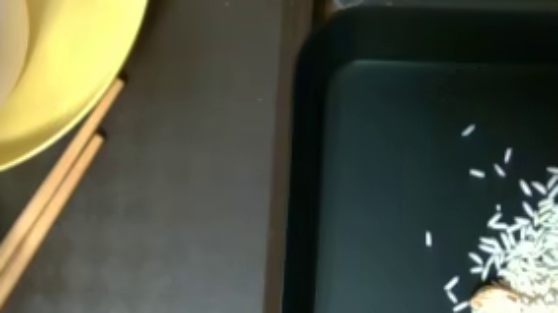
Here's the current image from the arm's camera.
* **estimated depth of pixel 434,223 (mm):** 260
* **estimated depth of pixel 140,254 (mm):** 274
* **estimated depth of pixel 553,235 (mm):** 252
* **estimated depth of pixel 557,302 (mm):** 248
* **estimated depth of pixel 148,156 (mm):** 278
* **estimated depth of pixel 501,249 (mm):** 255
